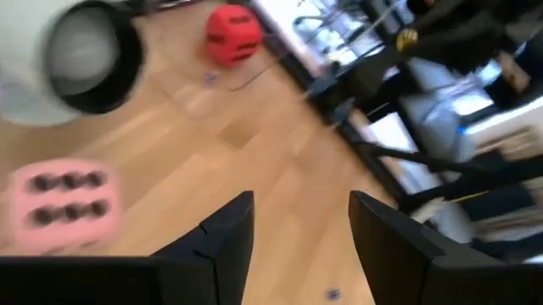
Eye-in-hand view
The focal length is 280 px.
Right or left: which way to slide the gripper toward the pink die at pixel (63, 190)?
Left, that's it.
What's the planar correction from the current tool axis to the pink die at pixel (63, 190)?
Move 22.3 cm to the left and 7.1 cm down.
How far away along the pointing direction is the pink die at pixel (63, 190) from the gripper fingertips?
14.8 cm ahead.
